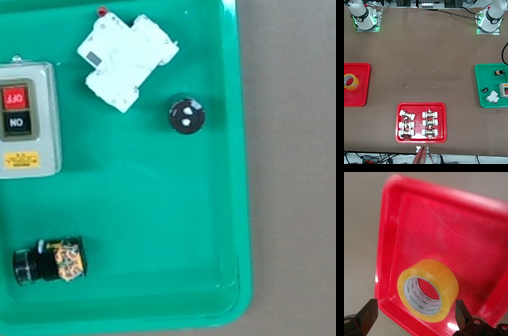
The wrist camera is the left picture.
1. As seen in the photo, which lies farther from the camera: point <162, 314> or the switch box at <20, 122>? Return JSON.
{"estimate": "point <162, 314>"}
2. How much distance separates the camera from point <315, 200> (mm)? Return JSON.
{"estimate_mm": 539}
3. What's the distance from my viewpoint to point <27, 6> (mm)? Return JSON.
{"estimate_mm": 474}
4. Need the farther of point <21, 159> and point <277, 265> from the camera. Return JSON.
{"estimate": "point <277, 265>"}
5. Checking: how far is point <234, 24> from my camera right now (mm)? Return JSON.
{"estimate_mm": 468}
